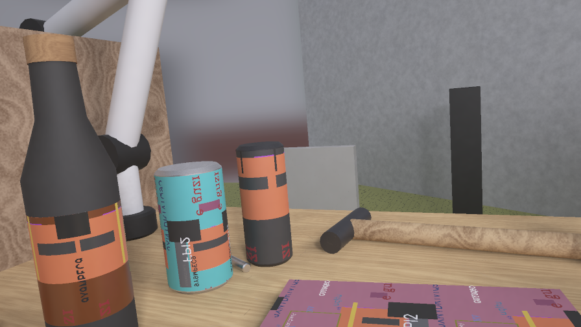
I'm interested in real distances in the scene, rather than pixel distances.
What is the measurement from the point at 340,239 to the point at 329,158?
2.486m

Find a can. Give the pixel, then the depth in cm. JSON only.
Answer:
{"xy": [264, 203], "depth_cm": 43.8}

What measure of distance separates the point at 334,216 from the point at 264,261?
0.682 feet

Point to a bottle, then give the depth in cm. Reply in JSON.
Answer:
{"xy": [72, 199], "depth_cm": 26.6}

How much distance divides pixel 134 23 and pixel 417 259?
452 millimetres

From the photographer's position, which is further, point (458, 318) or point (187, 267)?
point (187, 267)

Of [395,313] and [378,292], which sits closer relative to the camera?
[395,313]

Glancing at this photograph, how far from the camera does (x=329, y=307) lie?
315 mm

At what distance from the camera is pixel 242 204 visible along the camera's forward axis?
1.485 ft

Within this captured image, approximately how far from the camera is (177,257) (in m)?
0.392

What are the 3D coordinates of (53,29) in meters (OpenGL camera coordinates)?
(-0.374, 0.211, -0.650)

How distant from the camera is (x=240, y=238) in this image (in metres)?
0.561

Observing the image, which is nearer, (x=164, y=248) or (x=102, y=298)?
(x=102, y=298)

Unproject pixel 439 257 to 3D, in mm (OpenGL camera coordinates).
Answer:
(160, -100, -440)

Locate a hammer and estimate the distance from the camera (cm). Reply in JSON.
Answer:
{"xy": [450, 237], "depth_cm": 45.1}

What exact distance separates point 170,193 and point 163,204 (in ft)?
0.051

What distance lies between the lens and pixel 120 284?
0.292 m

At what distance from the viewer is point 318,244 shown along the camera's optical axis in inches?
20.15

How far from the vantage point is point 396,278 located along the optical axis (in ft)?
1.302

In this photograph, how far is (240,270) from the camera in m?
0.442
